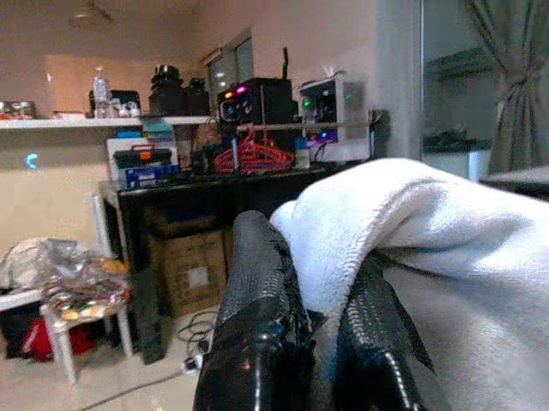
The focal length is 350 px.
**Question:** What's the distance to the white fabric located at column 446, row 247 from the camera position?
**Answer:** about 3.1 inches

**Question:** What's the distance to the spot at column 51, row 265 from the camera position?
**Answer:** about 48.0 inches

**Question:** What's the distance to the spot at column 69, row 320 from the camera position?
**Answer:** about 46.6 inches

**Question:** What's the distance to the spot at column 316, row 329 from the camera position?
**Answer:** about 2.4 inches

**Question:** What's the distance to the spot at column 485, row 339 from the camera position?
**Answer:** about 3.1 inches

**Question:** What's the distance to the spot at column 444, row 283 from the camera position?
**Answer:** about 3.3 inches

